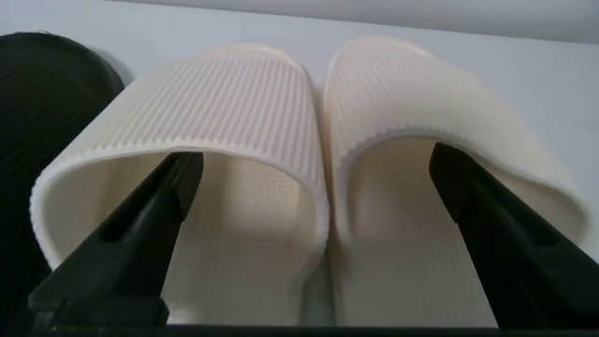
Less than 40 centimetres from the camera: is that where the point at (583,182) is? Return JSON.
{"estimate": true}
